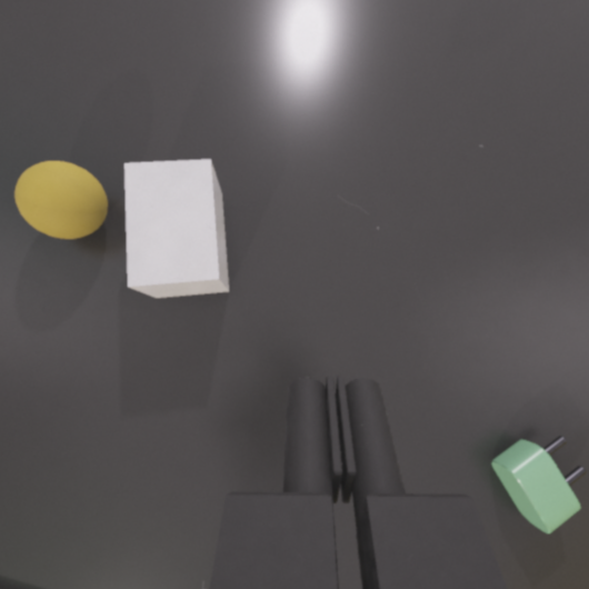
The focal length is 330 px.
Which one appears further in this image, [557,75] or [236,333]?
[557,75]

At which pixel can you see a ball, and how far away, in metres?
(61, 199), 0.159 metres

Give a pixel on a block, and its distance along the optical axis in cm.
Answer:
[175,229], 15.9 cm

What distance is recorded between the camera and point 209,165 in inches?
6.49

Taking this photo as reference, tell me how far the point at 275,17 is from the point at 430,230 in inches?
7.23

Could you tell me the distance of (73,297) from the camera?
0.189m

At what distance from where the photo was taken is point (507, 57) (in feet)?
0.772

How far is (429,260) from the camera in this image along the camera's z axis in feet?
0.682

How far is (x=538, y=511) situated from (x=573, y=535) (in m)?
0.049

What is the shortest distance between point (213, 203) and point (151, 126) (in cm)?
9.1

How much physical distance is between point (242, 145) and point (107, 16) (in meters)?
0.126

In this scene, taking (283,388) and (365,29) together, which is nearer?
(283,388)

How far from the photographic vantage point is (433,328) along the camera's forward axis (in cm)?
20.2

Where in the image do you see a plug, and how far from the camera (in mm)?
(538, 482), 172 mm

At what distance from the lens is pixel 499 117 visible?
0.227m

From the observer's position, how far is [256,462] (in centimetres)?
18.3

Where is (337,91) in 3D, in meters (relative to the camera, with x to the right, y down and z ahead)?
(0.029, -0.138, 0.220)

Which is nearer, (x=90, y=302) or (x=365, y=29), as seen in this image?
(x=90, y=302)

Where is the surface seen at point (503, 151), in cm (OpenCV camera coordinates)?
(14.6, -9.9, 22.4)

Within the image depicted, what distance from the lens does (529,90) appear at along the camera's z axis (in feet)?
0.763
